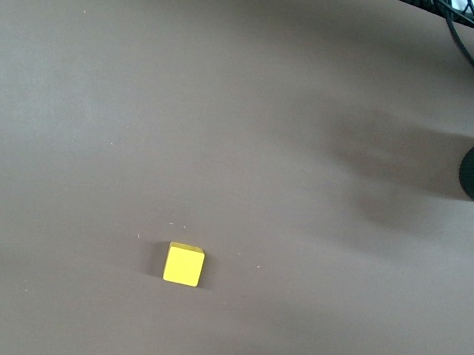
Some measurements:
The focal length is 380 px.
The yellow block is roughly 2.1 inches across.
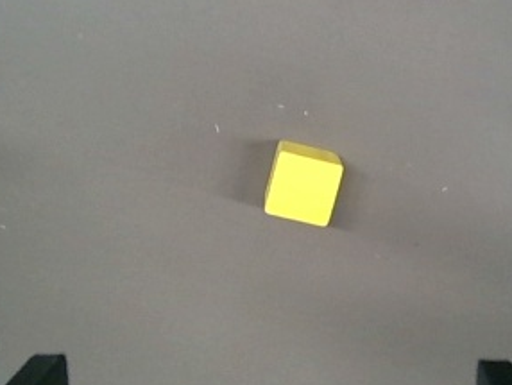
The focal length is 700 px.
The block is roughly 2.0 inches across.
